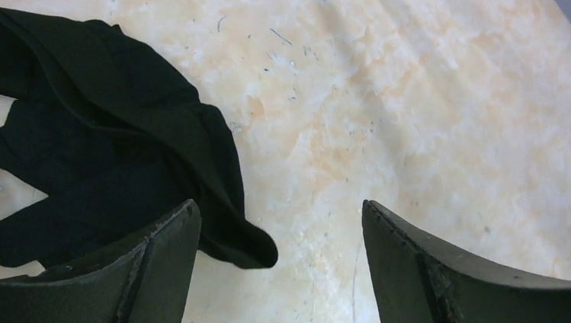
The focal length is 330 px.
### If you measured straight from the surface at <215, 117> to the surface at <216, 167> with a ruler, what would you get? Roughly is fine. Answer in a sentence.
The actual distance between the surface at <215, 117> and the surface at <216, 167> is close to 4 centimeters.

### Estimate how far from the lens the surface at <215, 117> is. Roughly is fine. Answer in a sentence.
From the lens, the surface at <215, 117> is about 23 centimeters away.

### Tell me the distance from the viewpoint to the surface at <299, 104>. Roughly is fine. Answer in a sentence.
The distance from the camera to the surface at <299, 104> is 29 centimeters.

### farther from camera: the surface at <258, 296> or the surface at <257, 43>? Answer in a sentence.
Out of the surface at <258, 296> and the surface at <257, 43>, the one further from the camera is the surface at <257, 43>.

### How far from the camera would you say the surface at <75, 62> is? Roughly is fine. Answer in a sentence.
The distance from the camera to the surface at <75, 62> is 20 centimeters.

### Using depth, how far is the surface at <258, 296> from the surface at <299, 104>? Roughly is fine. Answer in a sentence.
The distance separating the surface at <258, 296> and the surface at <299, 104> is roughly 16 centimeters.

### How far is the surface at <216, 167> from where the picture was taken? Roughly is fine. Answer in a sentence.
Seen from the camera, the surface at <216, 167> lies at a depth of 22 centimeters.

